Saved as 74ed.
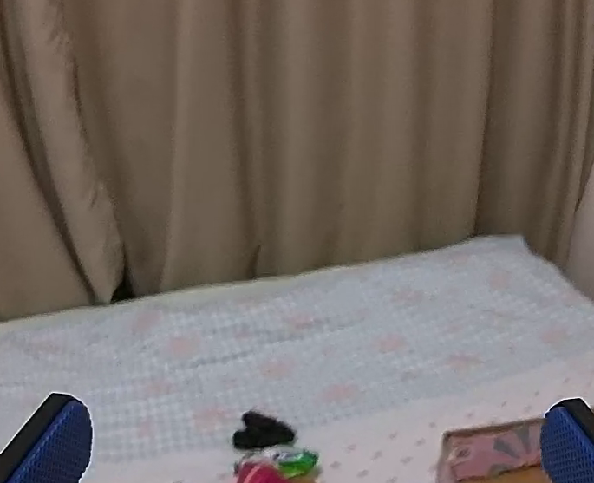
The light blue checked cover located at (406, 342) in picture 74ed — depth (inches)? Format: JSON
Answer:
{"result_in": 34.2}
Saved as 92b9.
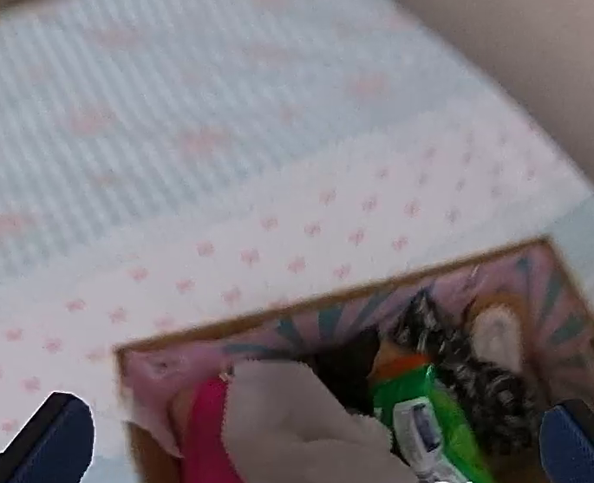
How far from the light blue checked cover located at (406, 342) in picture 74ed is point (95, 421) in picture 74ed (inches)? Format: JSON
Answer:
{"result_in": 20.3}
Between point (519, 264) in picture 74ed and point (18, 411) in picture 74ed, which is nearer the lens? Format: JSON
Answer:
{"result": "point (18, 411) in picture 74ed"}
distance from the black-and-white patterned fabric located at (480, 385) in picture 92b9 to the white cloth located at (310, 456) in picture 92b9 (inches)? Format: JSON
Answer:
{"result_in": 4.9}
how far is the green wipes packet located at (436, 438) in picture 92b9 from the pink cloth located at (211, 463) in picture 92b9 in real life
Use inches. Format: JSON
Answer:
{"result_in": 5.6}
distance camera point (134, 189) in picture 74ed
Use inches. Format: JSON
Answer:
{"result_in": 40.0}
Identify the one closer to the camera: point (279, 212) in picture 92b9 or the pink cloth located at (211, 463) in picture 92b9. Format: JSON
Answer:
{"result": "pink cloth located at (211, 463) in picture 92b9"}
